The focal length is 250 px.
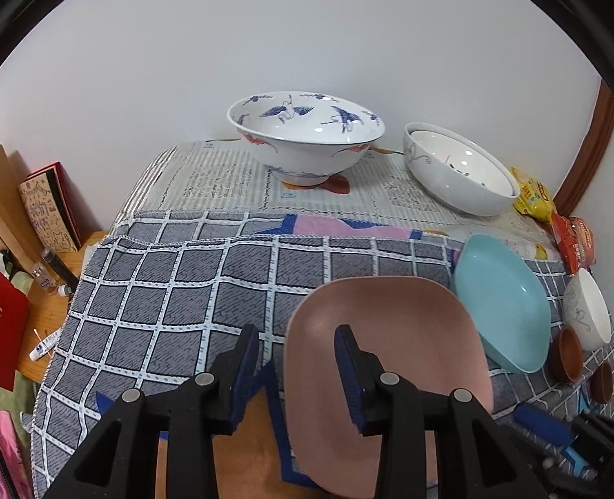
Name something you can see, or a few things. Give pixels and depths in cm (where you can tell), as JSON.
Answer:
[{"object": "blue-patterned bowl", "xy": [305, 131], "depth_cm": 33.6}, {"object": "pink square plate", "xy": [386, 352], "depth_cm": 15.7}, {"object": "wide white bowl", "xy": [460, 172]}, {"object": "light blue square plate", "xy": [505, 303], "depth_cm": 20.8}, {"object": "book", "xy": [52, 209]}]

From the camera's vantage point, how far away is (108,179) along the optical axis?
1.224 ft

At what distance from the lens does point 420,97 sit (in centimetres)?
32.8

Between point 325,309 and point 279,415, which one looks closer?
point 279,415

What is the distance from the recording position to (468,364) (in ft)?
0.460

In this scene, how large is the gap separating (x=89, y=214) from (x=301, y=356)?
1.954 ft

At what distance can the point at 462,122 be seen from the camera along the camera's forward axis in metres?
0.352

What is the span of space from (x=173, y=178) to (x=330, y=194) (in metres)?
0.201

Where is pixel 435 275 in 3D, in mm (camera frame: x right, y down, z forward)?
(122, 23, 216)

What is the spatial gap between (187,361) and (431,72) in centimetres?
47.8

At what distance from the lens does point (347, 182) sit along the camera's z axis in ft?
1.022

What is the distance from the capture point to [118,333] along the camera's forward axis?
144mm

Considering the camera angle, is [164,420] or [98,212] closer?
[164,420]

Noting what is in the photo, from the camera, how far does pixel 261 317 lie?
170mm

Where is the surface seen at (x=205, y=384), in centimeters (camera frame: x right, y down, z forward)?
(-3.3, 4.4, 6.9)

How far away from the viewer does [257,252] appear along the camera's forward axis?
0.201 meters

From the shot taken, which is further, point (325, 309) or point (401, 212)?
point (401, 212)

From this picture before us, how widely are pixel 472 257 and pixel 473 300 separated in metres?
0.053
